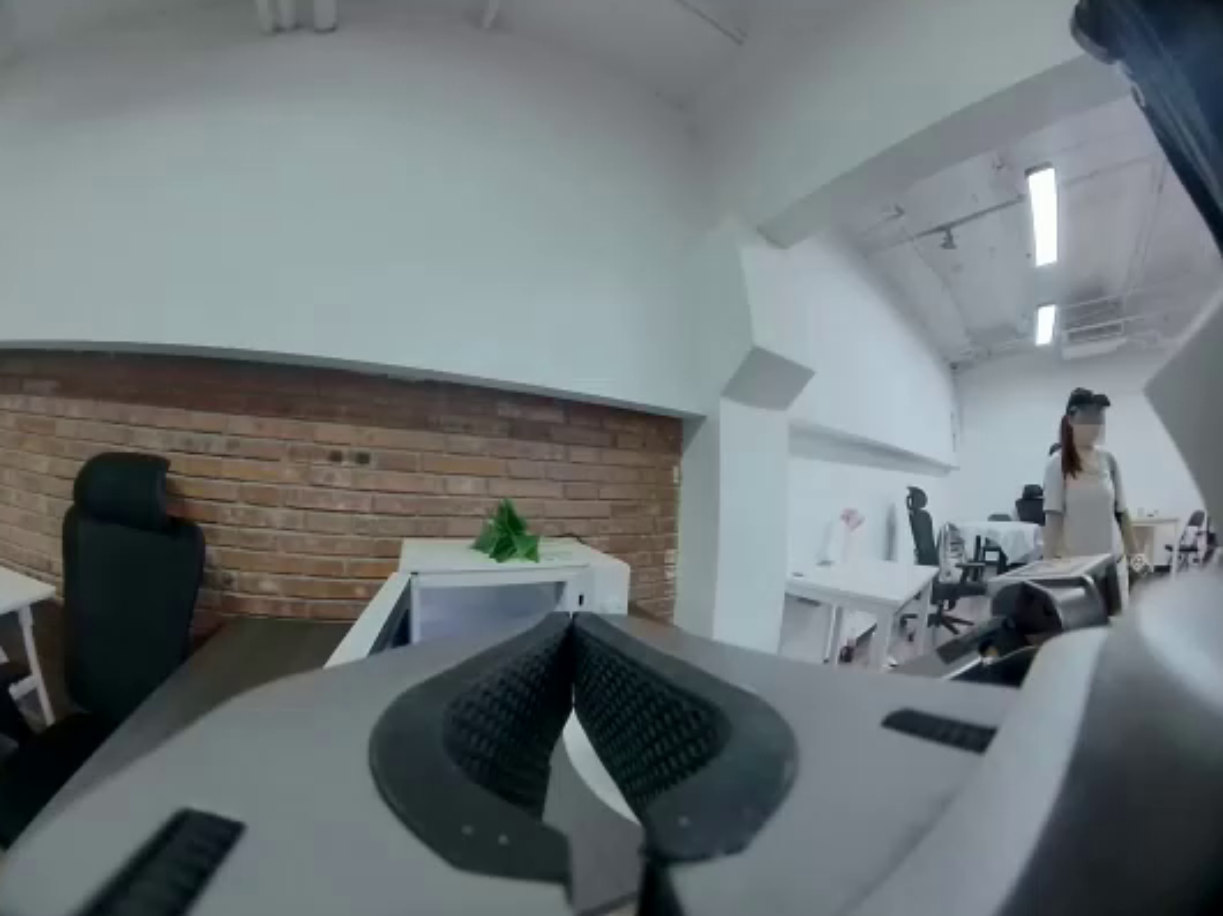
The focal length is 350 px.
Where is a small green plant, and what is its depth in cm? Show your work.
Position in the image: (504, 534)
Endpoints: (487, 521), (539, 556)
Size in the image = sqrt((539 - 487)^2 + (556 - 521)^2) = 63 px
True size: about 12.7 cm
Distance = focal length * true size / size in the image = 350 * 12.7 / 63 = 70.6 cm
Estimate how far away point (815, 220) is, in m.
1.03
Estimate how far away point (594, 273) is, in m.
1.02
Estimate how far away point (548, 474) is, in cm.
104.1
